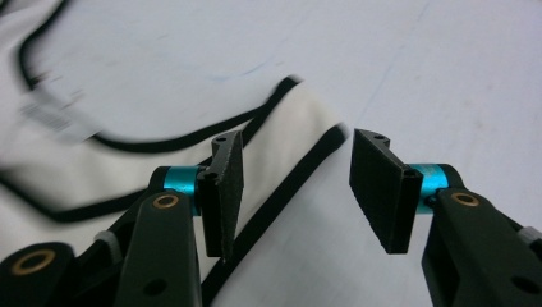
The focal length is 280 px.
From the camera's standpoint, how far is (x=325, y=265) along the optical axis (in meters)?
0.131

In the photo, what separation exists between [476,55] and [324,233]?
16.3cm

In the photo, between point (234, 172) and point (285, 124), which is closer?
point (234, 172)

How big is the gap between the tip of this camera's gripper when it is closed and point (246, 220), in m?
0.044

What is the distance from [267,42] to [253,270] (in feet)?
0.481

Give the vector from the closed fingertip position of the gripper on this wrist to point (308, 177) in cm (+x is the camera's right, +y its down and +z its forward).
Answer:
(1.2, 0.6, 3.8)

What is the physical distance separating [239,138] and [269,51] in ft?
0.328

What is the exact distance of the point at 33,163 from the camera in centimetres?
15.5

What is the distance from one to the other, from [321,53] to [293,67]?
0.023 metres

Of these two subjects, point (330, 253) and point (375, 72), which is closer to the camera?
point (330, 253)

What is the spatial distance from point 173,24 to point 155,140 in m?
0.096

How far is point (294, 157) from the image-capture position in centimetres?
15.5

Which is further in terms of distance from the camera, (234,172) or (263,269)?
(263,269)

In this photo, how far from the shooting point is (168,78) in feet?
0.592

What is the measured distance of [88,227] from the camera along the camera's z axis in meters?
0.139

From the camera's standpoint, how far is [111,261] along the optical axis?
0.212ft

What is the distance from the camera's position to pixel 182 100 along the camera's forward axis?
17.3 centimetres

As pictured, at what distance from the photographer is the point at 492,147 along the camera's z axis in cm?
15.6

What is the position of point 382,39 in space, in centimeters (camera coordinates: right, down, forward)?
(7.9, -8.0, 19.4)

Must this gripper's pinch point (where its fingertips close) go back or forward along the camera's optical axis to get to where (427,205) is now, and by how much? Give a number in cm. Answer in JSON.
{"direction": "back", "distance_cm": 3.4}

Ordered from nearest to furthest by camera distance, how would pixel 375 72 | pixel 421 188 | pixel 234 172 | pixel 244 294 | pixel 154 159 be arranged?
pixel 421 188, pixel 234 172, pixel 244 294, pixel 154 159, pixel 375 72

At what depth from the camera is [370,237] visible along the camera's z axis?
0.136 m

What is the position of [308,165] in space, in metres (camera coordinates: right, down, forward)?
(0.021, 0.007, 0.153)

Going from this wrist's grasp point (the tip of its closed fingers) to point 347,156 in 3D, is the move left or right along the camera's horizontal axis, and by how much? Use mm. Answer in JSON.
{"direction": "right", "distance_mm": 34}

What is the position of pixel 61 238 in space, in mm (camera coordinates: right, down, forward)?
(-103, 42, 137)

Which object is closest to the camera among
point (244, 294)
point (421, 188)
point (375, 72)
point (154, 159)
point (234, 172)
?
point (421, 188)

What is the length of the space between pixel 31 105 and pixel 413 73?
0.244 metres
